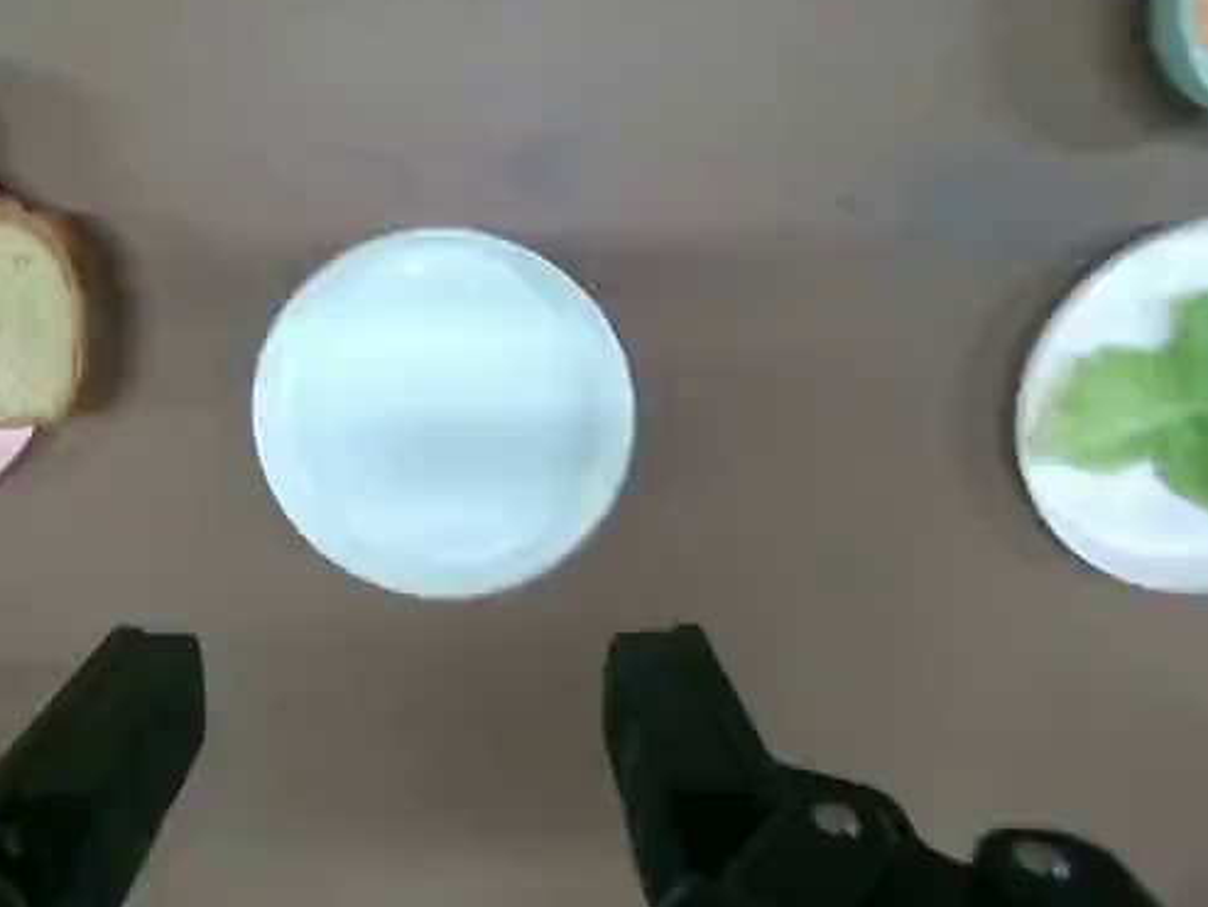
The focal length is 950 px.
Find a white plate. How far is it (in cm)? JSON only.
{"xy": [444, 410], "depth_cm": 47.8}
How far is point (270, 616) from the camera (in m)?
0.510
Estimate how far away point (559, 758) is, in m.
0.522
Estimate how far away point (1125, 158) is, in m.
0.443
